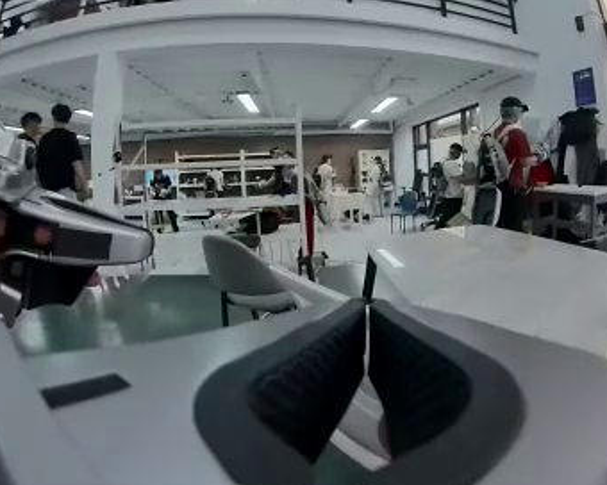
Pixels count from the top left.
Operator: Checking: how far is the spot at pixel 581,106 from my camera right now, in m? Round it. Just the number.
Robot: 1.78
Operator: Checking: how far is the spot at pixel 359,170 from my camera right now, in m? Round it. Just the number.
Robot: 5.27
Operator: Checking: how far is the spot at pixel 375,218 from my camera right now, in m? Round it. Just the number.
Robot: 5.47
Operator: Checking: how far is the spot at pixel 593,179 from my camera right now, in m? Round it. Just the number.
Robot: 1.67
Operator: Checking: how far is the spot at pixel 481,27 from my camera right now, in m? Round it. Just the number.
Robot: 2.12
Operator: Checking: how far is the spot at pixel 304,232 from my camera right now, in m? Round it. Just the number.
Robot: 2.89
